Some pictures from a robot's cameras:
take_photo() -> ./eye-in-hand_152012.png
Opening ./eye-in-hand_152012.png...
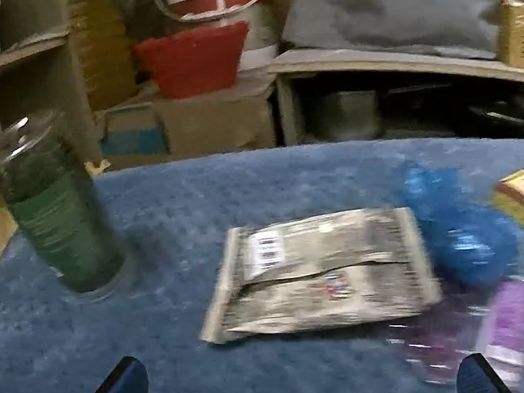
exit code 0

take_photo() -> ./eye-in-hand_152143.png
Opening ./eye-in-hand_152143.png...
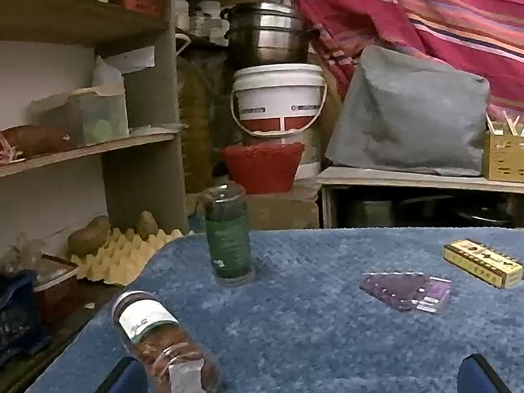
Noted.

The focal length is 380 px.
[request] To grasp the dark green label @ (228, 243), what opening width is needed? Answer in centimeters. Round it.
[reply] 5 cm.
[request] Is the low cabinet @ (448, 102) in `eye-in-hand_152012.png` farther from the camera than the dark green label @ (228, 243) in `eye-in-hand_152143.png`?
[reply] Yep.
